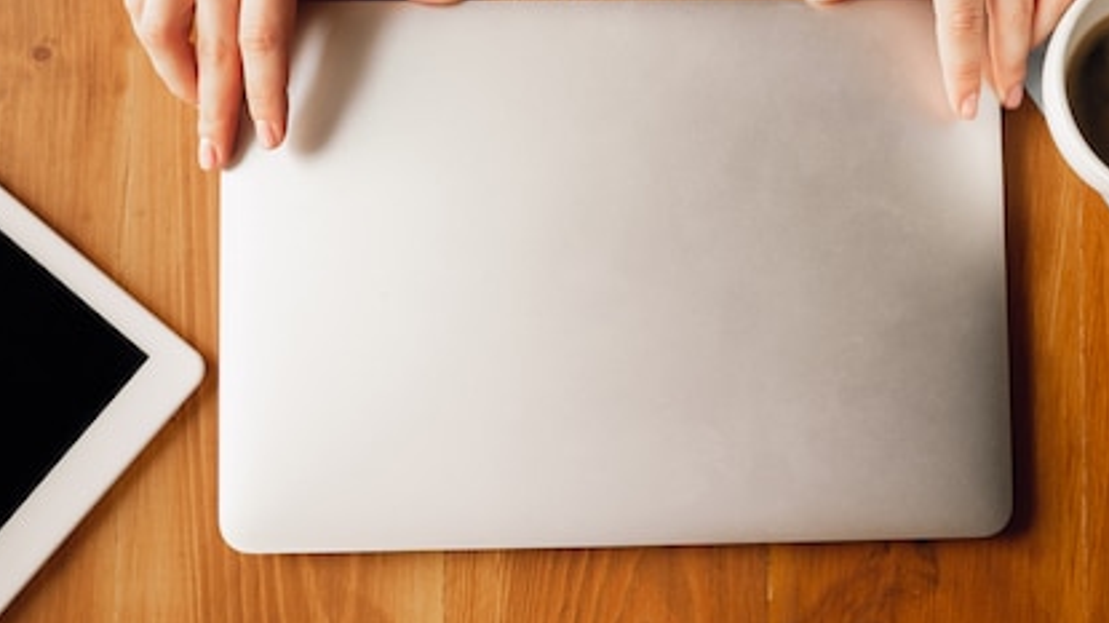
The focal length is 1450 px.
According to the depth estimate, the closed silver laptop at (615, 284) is fifty-four centimetres from the camera.
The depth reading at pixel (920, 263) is fifty-five centimetres.
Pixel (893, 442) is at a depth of fifty-five centimetres.
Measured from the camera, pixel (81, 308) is fifty-six centimetres away.
